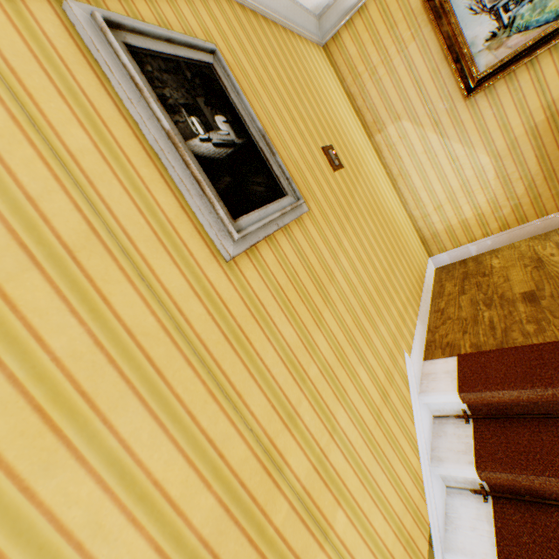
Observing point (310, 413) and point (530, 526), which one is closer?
point (310, 413)

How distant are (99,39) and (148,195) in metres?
0.57

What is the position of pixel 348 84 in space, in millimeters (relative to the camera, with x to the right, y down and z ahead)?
(798, -2243, 3211)

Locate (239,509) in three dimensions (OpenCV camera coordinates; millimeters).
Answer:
(-117, 675, 820)

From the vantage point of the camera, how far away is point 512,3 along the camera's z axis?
7.82 ft

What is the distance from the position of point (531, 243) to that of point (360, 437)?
295 centimetres

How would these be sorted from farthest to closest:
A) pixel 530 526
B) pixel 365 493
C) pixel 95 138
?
pixel 530 526, pixel 365 493, pixel 95 138

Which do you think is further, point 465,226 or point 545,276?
point 465,226

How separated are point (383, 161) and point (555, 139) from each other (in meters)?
1.53

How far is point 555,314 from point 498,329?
1.11ft

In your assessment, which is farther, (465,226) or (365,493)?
(465,226)

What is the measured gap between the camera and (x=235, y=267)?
3.67ft

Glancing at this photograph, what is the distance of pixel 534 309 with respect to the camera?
208cm

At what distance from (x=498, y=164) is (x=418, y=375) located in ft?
7.90

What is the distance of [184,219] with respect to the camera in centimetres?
102

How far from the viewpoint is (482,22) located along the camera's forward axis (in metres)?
2.51

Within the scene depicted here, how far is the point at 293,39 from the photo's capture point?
2.56 m

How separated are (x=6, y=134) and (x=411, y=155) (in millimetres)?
3520

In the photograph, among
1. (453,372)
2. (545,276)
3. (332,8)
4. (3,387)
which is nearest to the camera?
(3,387)

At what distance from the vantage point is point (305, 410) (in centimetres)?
114

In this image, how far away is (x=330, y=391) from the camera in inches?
51.1

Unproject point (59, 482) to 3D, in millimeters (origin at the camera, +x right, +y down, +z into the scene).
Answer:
(-451, 417, 574)

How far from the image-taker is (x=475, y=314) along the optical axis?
2404 mm
